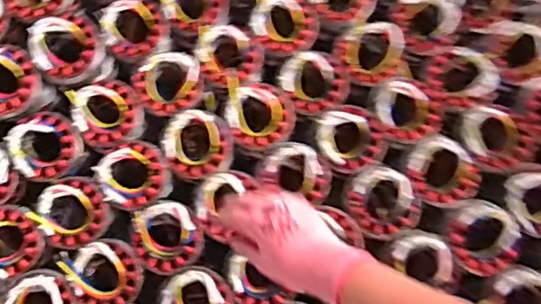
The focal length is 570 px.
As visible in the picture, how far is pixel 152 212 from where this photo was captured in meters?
0.694

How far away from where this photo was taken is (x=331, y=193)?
2.550ft

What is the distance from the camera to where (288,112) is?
75.2cm

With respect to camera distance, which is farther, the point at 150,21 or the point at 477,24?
the point at 477,24

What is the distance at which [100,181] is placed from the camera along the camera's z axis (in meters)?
0.706

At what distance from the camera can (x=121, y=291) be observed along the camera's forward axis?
700 mm

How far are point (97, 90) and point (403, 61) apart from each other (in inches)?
16.47

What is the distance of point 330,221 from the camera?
2.410 feet

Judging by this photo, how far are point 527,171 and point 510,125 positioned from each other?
2.37 inches

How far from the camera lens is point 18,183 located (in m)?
0.701

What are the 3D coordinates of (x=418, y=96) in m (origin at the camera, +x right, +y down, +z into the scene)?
(0.192, -0.076, 0.785)

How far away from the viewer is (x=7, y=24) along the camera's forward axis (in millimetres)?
671

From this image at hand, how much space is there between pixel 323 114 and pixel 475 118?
198 mm

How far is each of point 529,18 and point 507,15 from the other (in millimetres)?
33

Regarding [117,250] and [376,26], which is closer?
[117,250]

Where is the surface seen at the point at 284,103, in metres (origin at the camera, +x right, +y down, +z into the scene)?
(0.015, -0.064, 0.747)

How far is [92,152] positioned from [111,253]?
0.146m

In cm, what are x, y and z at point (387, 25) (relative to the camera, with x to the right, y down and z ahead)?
(15.5, -17.3, 78.7)

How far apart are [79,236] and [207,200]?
0.541ft

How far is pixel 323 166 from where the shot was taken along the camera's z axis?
2.463 feet
